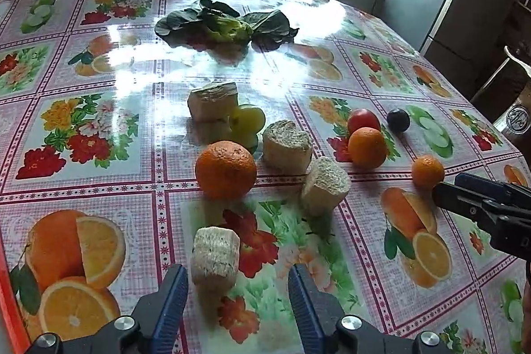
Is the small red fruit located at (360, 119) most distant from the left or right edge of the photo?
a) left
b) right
a) left
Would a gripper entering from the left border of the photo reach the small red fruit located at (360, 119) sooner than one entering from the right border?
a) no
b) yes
a) no
